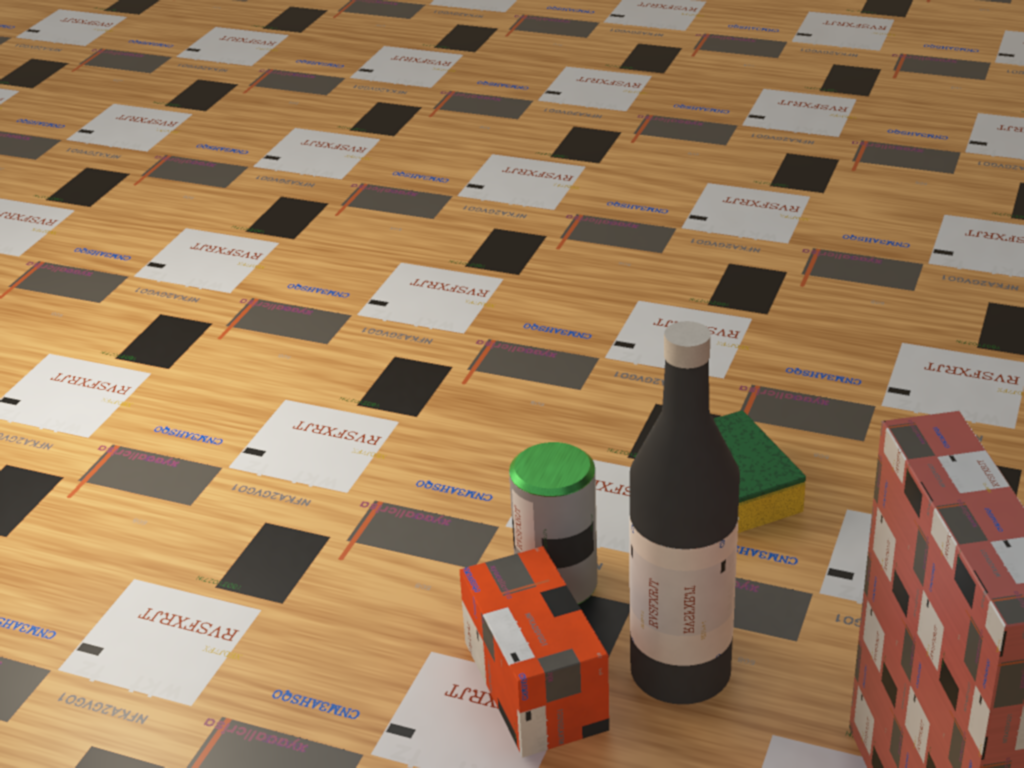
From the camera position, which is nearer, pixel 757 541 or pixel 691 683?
pixel 691 683

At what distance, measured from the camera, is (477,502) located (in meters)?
1.381

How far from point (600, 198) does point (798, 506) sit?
0.592m

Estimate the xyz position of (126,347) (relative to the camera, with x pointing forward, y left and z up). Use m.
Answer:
(1.610, 0.389, 0.037)

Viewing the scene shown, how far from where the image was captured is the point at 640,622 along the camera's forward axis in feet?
3.782

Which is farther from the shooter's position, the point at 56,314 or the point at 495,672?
the point at 56,314

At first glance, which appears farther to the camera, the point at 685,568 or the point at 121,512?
the point at 121,512

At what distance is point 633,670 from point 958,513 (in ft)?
1.152

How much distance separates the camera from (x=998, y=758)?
0.900 meters

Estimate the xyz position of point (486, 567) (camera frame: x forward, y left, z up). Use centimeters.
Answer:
(119.5, 1.9, -13.7)

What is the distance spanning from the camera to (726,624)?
3.774ft

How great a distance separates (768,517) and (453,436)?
303mm

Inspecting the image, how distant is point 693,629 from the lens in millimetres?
1133

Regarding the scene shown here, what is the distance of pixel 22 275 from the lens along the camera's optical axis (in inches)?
68.47

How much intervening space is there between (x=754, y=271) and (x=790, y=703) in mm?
617

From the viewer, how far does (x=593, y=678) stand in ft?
3.681

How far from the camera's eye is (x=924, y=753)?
993 mm
